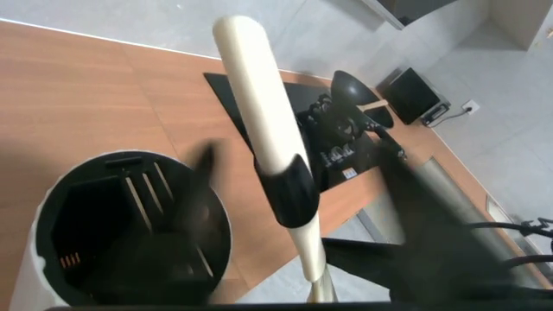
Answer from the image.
(1) Estimate depth: pixel (41,87).
Solution: From the lens, pixel (41,87) is about 44.3 cm away.
(2) Looking at this photo, is pixel (508,53) or pixel (6,69) farther from where the picture was taken?
Solution: Depth comparison of pixel (508,53) and pixel (6,69): the farther is pixel (508,53).
(3) What is the distance between pixel (13,54) and pixel (212,87), measured point to point?
Solution: The segment joining pixel (13,54) and pixel (212,87) has a length of 35.7 cm.
